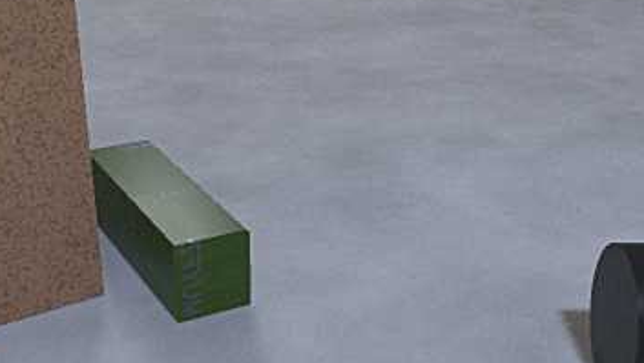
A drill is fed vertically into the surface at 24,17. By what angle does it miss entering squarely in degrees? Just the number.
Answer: 90
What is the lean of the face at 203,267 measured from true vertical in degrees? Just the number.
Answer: 0
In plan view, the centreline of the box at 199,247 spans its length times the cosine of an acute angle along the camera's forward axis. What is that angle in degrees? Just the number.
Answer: 30
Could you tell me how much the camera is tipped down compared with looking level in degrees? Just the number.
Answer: 24
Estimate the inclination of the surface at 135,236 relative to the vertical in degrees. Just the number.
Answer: 0
